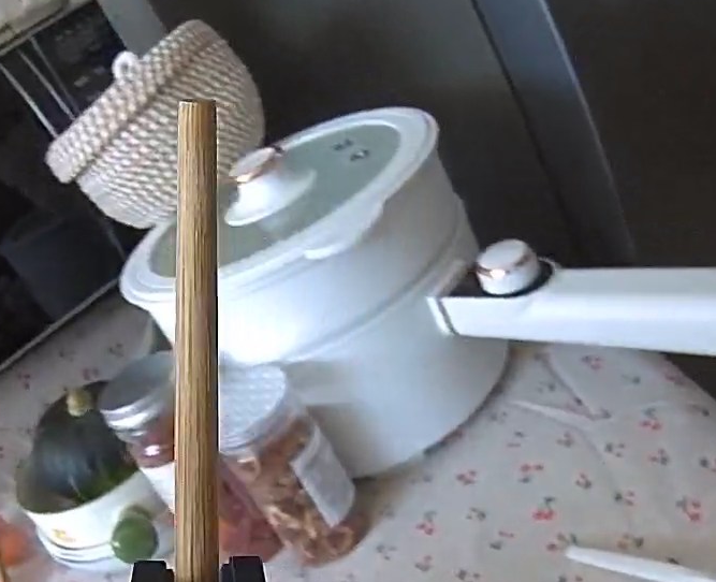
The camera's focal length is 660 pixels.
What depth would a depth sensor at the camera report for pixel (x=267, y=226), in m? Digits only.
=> 0.491
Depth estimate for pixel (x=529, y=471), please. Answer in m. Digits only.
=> 0.479
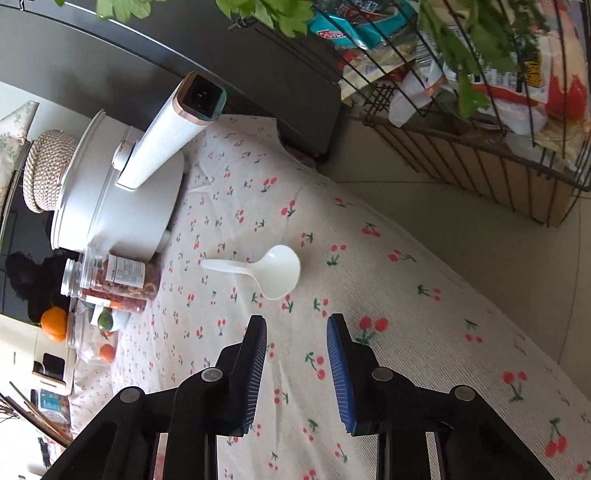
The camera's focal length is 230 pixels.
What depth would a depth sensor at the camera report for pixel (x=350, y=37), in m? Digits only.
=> 0.156
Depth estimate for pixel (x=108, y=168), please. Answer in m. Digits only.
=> 0.289
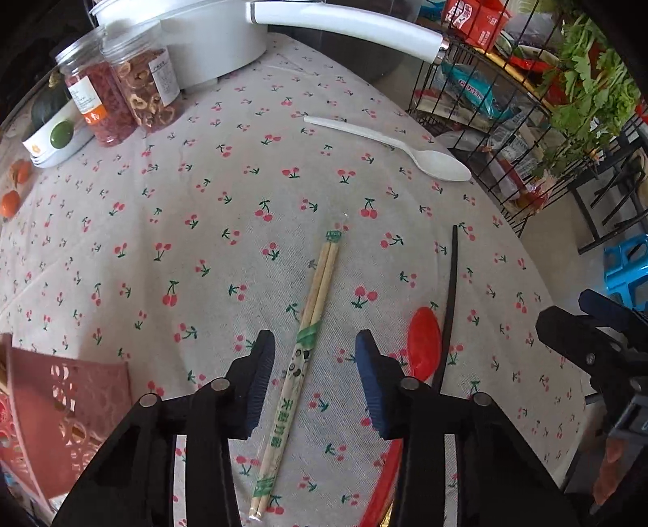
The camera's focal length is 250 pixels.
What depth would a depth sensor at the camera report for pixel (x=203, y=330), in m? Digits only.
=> 0.140
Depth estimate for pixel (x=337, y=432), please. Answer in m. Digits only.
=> 0.125
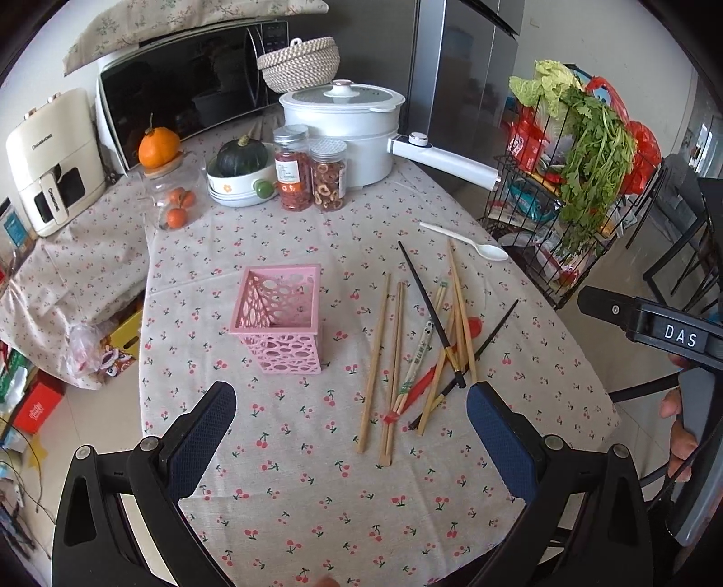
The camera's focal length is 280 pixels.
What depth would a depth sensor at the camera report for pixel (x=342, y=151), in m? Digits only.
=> 0.386
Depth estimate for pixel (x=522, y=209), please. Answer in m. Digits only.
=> 0.495
